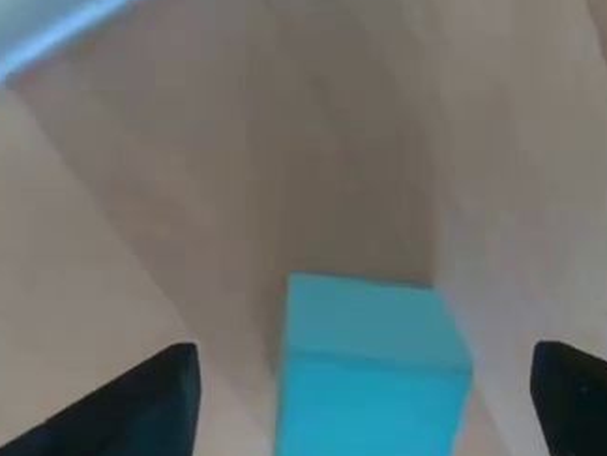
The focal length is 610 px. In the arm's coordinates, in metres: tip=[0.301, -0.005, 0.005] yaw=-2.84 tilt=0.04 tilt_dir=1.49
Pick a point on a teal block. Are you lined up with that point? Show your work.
Teal block: pixel (373, 361)
Where the gripper would land: (362, 380)
Error right in the image ≈ 0.000 m
Error up in the image ≈ 0.010 m
Image right, in the arm's axes = (cos(yaw), sin(yaw)) = (cos(-2.84), sin(-2.84)) = (-0.955, -0.297)
Image up, in the arm's axes = (-sin(yaw), cos(yaw)) = (0.297, -0.955)
Move = error right * image right + error up * image up = 0.000 * (-0.955, -0.297) + 0.010 * (0.297, -0.955) = (0.003, -0.010) m
Goal = tip + move = (0.301, -0.005) + (0.003, -0.010) = (0.304, -0.015) m
Distance to move = sqrt(0.003^2 + (-0.010)^2) = 0.010 m
Lined up (within 0.02 m)? 0.010 < 0.02, so yes
